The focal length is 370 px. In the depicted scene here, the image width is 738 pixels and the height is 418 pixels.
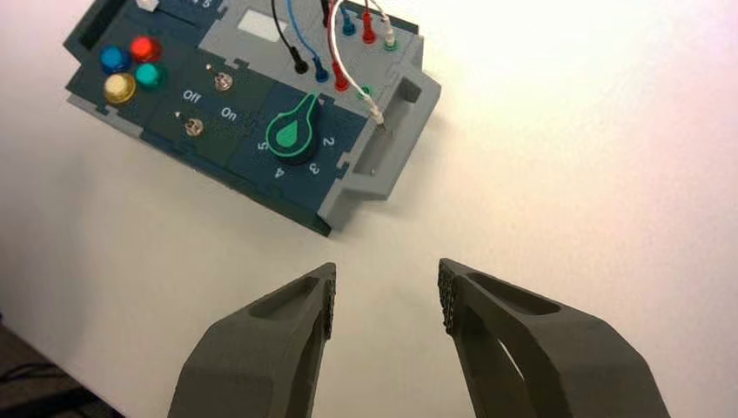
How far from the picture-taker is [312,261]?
0.400 m

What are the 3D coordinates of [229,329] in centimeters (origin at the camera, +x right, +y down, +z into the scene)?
(-3.0, 2.6, 8.1)

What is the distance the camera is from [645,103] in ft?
1.323

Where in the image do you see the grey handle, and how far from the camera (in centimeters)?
(387, 148), 35.1 centimeters

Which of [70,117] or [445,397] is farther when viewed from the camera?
[70,117]

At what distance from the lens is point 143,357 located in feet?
1.299

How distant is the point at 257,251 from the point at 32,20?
489 mm

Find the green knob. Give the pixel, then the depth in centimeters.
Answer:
(294, 132), 32.0 centimeters

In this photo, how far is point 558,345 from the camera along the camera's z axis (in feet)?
0.243

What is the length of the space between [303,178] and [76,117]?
36.6 centimetres

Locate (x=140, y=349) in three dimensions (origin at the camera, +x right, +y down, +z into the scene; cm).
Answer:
(-24.2, 15.0, 39.8)

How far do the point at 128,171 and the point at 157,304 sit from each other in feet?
0.555

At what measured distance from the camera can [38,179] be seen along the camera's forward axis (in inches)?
18.21

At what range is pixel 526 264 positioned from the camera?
376 mm

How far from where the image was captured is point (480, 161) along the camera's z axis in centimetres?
40.7

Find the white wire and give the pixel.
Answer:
(345,70)

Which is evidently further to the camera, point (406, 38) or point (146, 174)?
point (146, 174)

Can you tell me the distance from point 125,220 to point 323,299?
419 mm

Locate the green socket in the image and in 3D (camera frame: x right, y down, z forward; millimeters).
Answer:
(365,89), at (1, -113, 344)

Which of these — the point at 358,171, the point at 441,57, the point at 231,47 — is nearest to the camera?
the point at 358,171

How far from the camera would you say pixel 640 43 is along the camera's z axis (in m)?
0.420
